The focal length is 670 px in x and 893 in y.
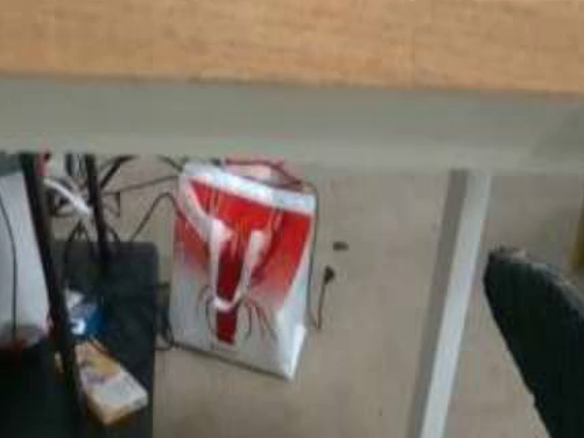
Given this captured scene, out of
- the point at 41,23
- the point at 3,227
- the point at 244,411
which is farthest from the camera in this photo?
the point at 244,411

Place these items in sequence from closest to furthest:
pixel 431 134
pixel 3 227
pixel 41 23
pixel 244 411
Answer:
pixel 41 23, pixel 431 134, pixel 3 227, pixel 244 411

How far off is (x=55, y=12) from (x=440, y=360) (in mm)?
778

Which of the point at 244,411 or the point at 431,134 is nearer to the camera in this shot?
the point at 431,134

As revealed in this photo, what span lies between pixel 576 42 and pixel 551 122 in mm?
21

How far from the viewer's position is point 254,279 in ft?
4.523

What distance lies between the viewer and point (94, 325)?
1.332m

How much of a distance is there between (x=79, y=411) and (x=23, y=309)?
0.578 feet

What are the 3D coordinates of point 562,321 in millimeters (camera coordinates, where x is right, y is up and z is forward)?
(38, -11, 107)

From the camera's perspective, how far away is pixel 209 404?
1338 mm

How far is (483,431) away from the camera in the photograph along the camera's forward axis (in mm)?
1389

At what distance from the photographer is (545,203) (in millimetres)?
2474

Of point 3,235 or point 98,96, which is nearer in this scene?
point 98,96

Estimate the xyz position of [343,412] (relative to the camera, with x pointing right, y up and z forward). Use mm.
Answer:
(94, -293, 1379)

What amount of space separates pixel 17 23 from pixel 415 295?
5.589ft

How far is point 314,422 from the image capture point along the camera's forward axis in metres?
1.341

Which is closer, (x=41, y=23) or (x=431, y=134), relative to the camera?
(x=41, y=23)

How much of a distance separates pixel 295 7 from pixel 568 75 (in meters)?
0.076

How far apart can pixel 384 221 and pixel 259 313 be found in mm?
886

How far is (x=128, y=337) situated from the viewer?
1327 millimetres

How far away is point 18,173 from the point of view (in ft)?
3.616

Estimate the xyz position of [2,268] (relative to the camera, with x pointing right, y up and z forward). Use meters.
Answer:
(-0.514, -0.065, 1.107)

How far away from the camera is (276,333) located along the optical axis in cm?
141.3
